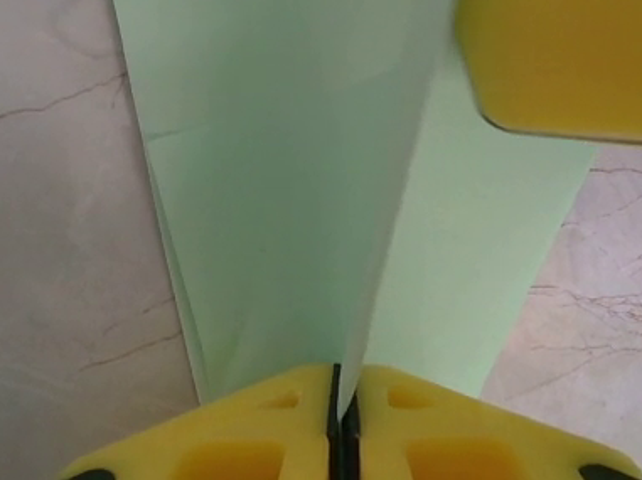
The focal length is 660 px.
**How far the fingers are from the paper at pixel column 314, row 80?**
Around 1.8 in to the paper at pixel column 314, row 80.

